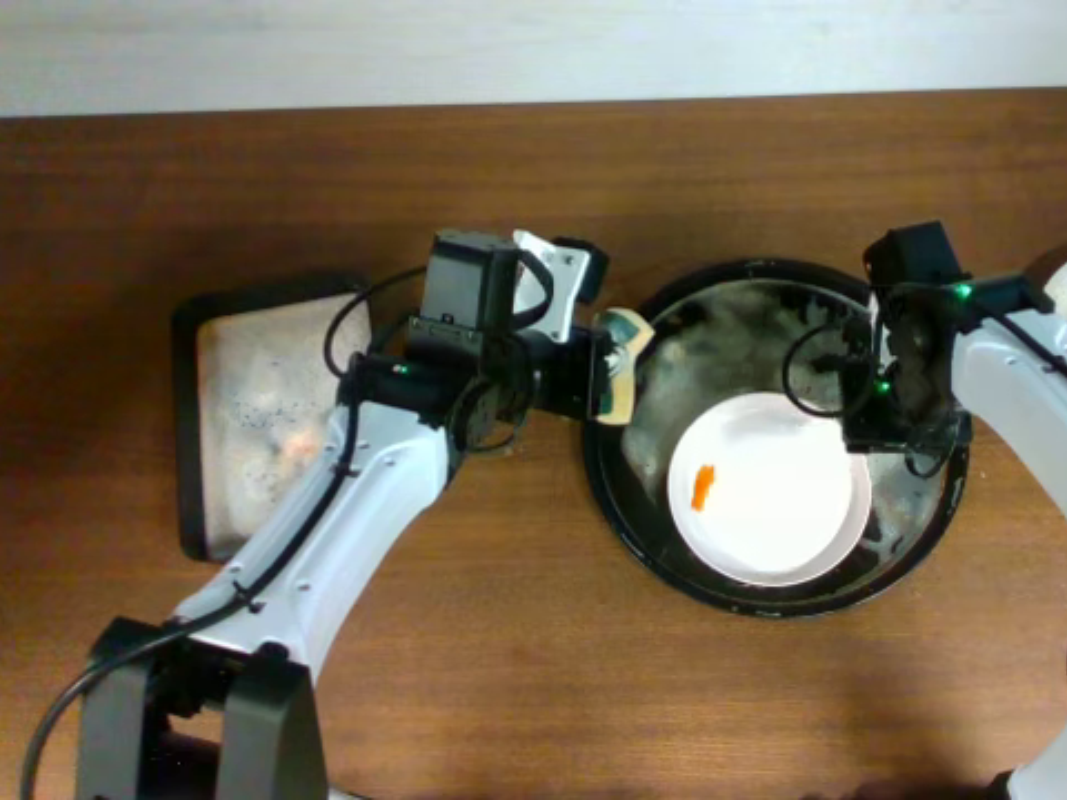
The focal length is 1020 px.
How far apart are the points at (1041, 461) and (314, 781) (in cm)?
40.7
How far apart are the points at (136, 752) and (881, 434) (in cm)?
55.3
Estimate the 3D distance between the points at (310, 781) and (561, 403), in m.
0.349
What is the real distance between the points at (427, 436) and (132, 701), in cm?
20.0
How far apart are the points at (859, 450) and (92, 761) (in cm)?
57.0
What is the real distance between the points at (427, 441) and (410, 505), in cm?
3.8
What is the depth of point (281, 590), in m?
0.470
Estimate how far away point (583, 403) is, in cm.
74.1
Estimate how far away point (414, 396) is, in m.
0.592
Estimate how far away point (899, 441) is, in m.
0.795
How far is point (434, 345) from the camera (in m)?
0.647
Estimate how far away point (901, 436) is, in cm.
79.6
